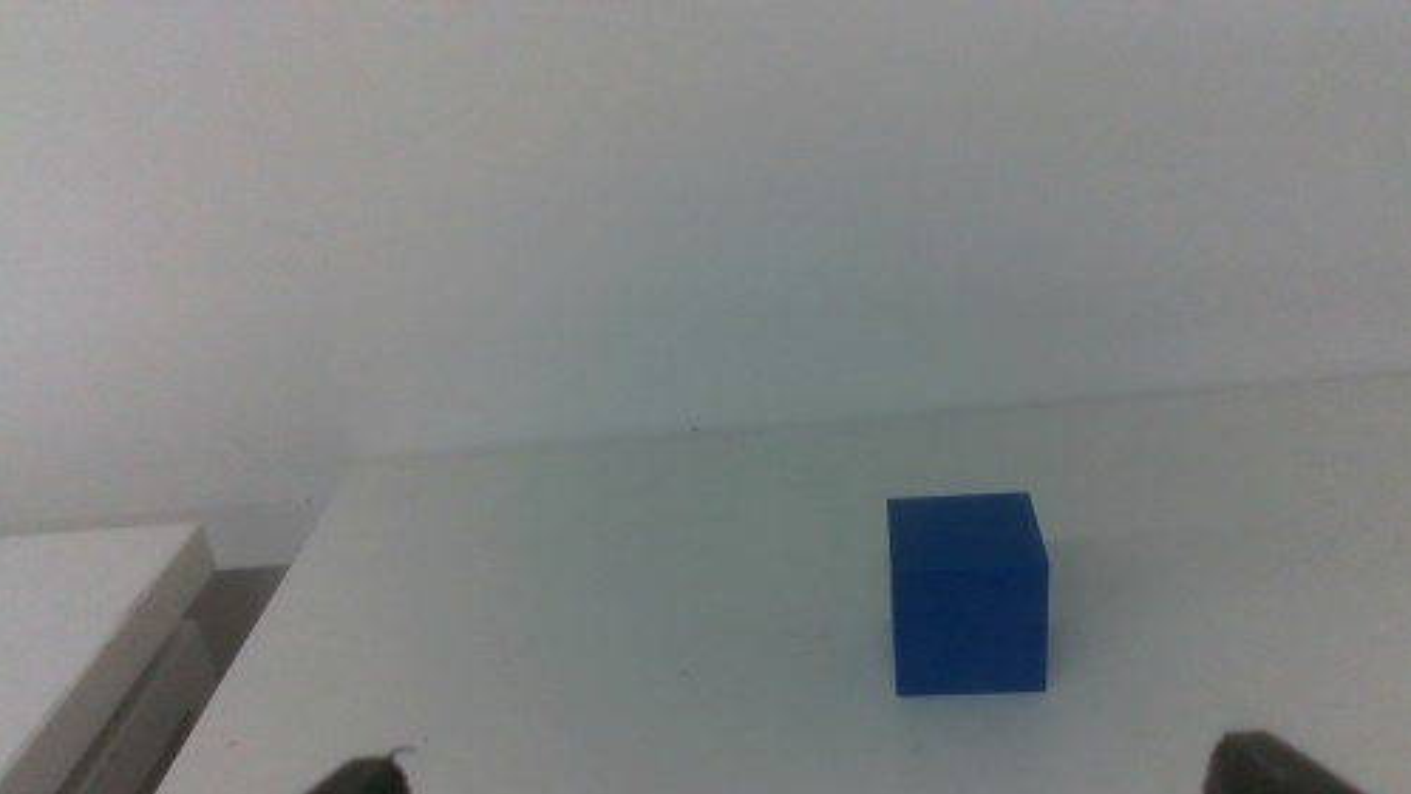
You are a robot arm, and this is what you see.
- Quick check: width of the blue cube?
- approximately 4.8 cm
